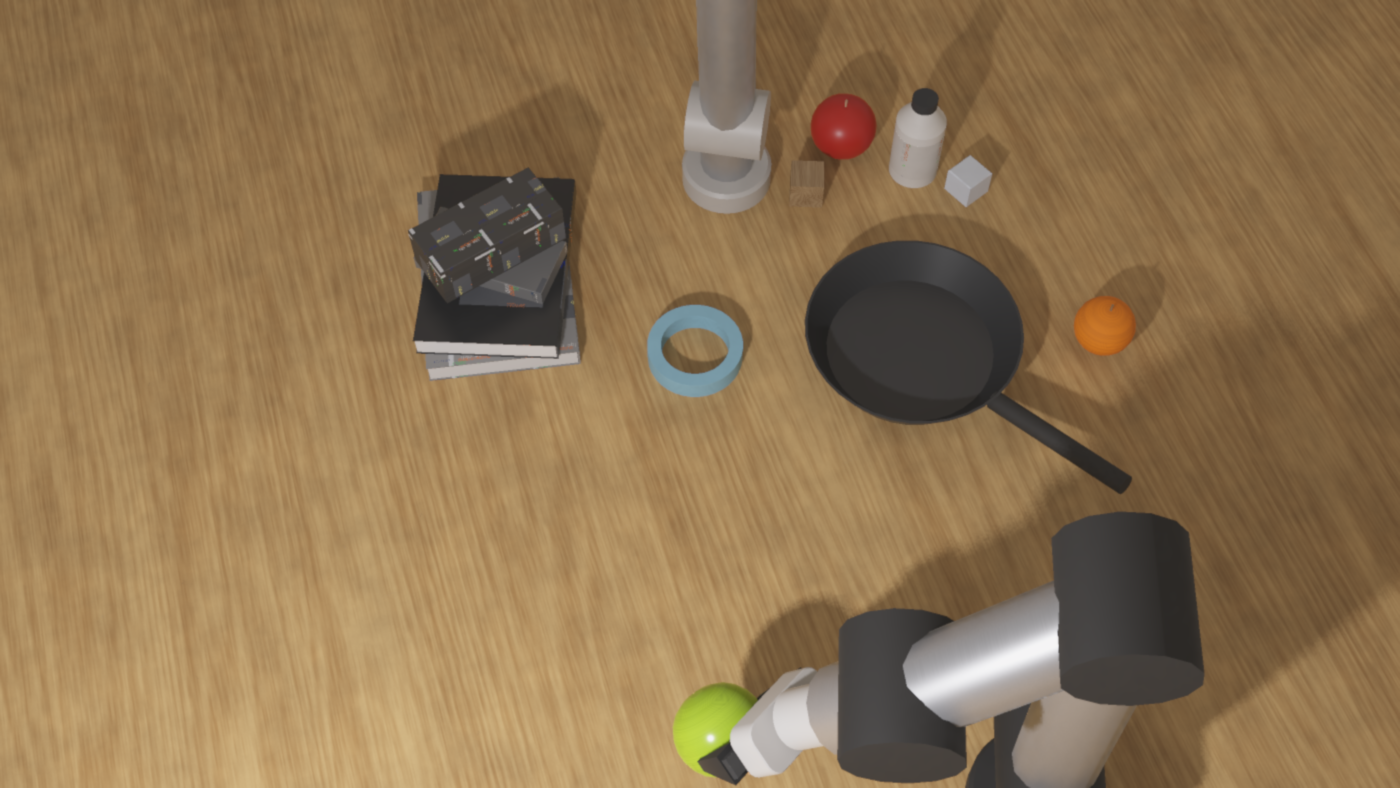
1. Say the depth of the cube at pixel <806, 183>. (in meters) Number only.
1.87
2. How far off is pixel <1153, 350> from the cube at pixel <806, 183>? (in meters) Number only.
0.44
3. How much distance separates the camera from the pan at pixel <928, 342>? (in meters) Number only.
1.80
4. What distance separates the bottle at pixel <918, 140> from the pan at pixel <928, 342>? (in meters) Number only.
0.24
5. How far into the scene is the bottle at pixel <918, 140>, counting from the camera? (in meters) Number only.
1.84
6. How far away from the viewer does pixel <429, 310> sit? (in meters) Number only.
1.76
